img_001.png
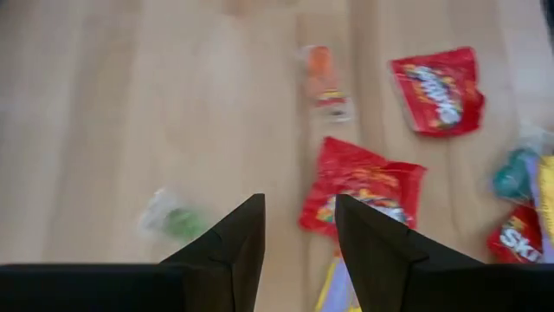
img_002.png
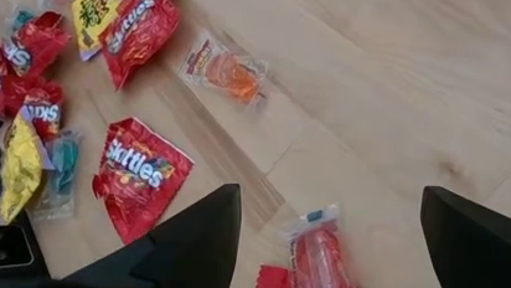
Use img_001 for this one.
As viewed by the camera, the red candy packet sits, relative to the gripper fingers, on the right.
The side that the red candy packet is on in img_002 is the left.
